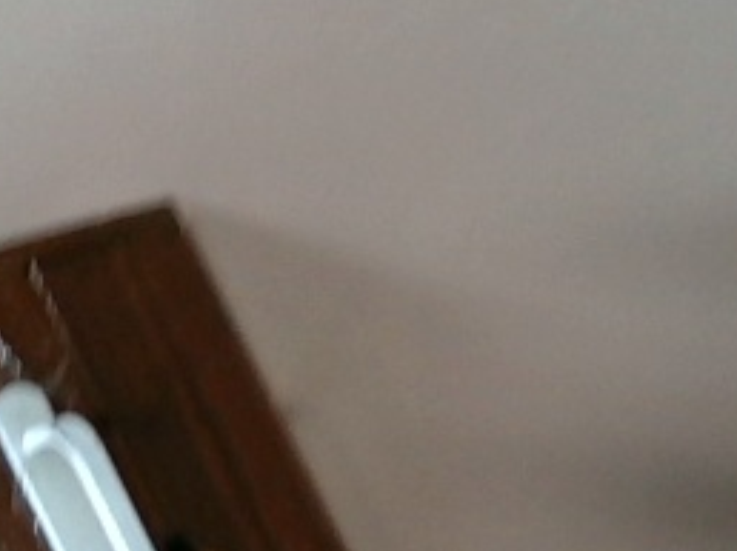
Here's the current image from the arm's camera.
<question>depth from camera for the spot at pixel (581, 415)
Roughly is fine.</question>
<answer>51 centimetres</answer>
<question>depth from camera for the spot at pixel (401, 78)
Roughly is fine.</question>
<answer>51 centimetres</answer>
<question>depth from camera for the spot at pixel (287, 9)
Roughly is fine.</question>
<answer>53 centimetres</answer>
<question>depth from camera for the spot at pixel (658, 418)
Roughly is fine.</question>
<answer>49 centimetres</answer>
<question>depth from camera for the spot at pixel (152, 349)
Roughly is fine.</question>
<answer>55 centimetres</answer>
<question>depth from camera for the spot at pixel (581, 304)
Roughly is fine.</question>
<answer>49 centimetres</answer>
